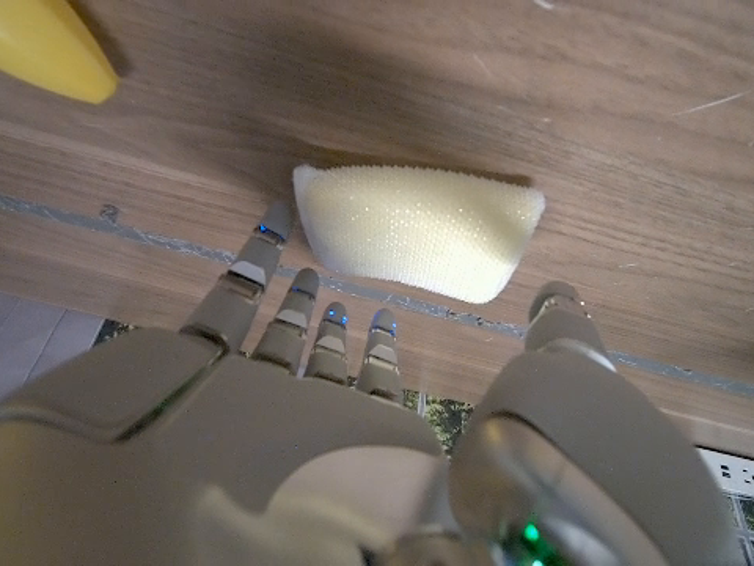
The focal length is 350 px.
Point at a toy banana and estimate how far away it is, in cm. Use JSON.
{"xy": [5, 43], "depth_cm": 10.4}
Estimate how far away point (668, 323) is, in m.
0.23
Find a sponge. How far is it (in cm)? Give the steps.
Position in the image: (420, 228)
Edges: (296, 204), (524, 249)
Apparent size = √((524 − 296)² + (249 − 204)²) = 232 px
Actual size ≈ 10.5 cm
Depth = focal length × actual size / apparent size = 350 × 10.5 / 232 = 15.8 cm
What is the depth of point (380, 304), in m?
0.28
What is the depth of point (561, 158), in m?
0.14
